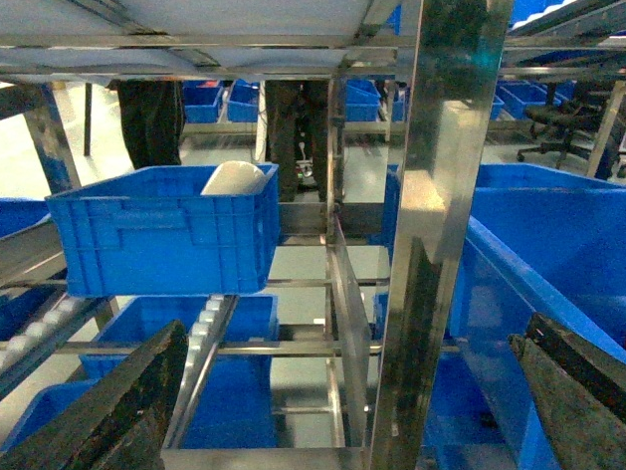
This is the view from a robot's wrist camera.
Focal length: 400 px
- nearer of point [329, 100] and point [131, 222]: Point [131, 222]
- depth reading for point [273, 174]: 828 millimetres
- point [10, 272] depth estimate: 757 millimetres
- point [78, 245] vs point [476, 227] closest: Point [476, 227]
- point [338, 112] depth: 919 millimetres
- real distance point [329, 100] to point [273, 174]: 234 millimetres
